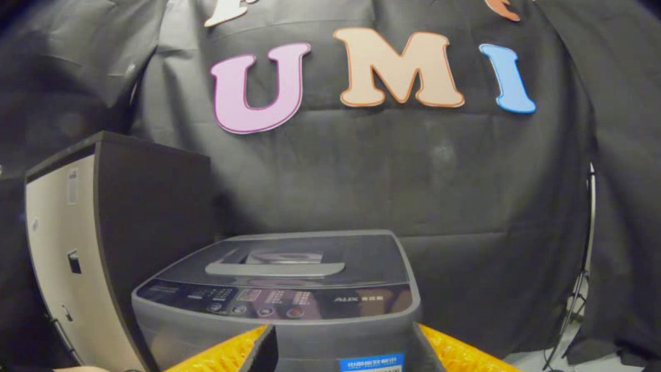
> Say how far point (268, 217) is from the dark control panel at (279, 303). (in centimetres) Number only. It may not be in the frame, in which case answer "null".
44
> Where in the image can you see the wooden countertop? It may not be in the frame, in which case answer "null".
null
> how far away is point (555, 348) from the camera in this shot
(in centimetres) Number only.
59
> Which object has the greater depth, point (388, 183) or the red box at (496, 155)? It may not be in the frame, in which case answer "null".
null
